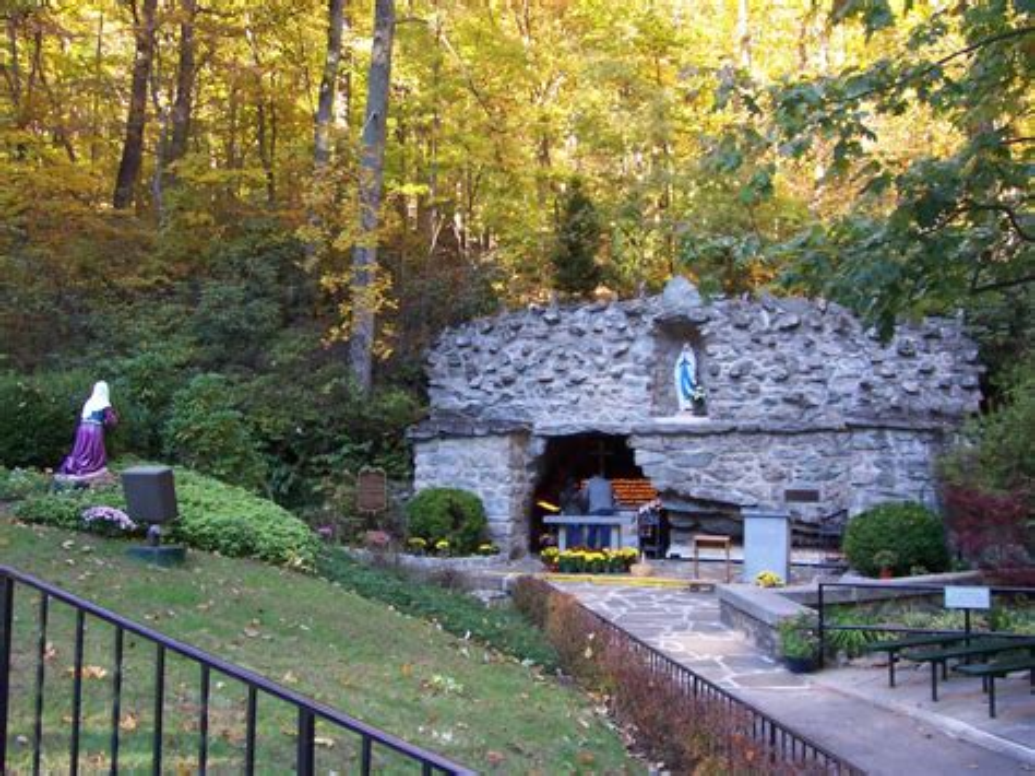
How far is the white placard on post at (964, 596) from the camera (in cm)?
797.3
